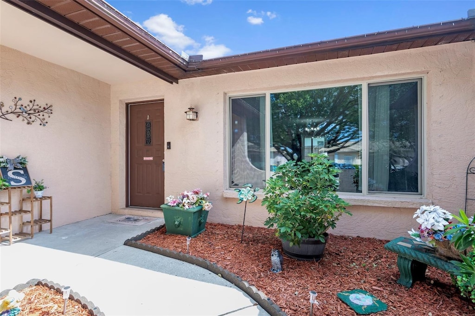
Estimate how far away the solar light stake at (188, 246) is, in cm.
300.2
